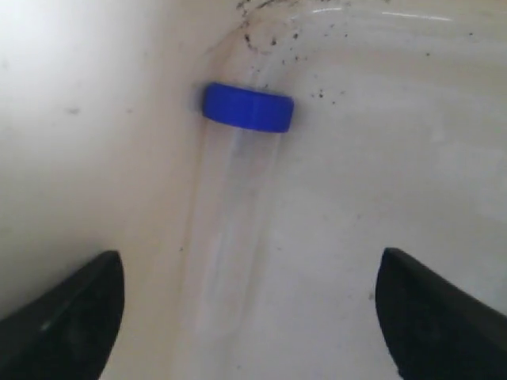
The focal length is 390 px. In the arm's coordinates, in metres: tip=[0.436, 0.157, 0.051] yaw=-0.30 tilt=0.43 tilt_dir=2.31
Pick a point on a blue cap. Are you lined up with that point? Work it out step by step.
Blue cap: pixel (247, 108)
Spot straight below the gripper: (287, 238)
Gap right in the image: about -0.009 m
Gap up in the image: about 0.052 m
Image right, in the arm's axes = (cos(yaw), sin(yaw)) = (cos(-0.30), sin(-0.30)) = (0.955, -0.296)
Image up, in the arm's axes = (-sin(yaw), cos(yaw)) = (0.296, 0.955)
Move = gap right * image right + gap up * image up = -0.009 * (0.955, -0.296) + 0.052 * (0.296, 0.955) = (0.007, 0.052) m
New position = tip + move = (0.436, 0.157) + (0.007, 0.052) = (0.443, 0.209) m
Length of the move = sqrt(0.007^2 + 0.052^2) = 0.052 m
Lined up (within 0.02 m)? 0.052 >= 0.02, so no
